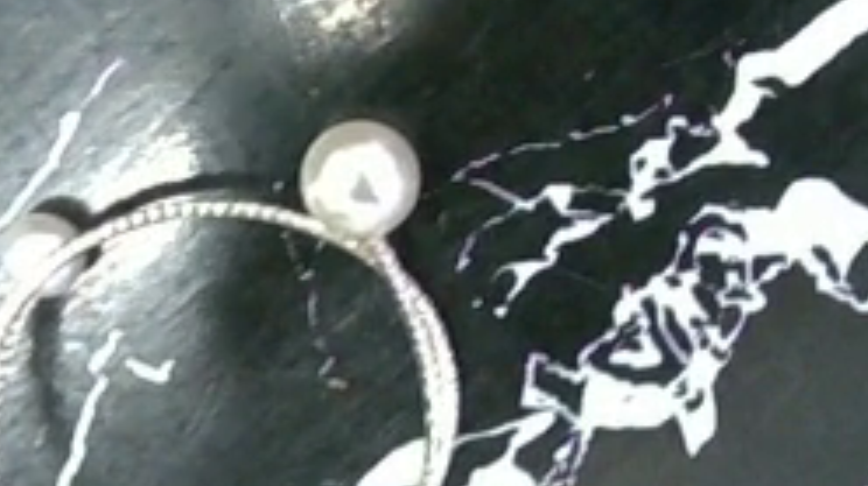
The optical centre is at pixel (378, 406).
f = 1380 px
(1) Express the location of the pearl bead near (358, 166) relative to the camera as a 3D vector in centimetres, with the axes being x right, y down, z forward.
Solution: (-0.2, -3.1, 17.9)
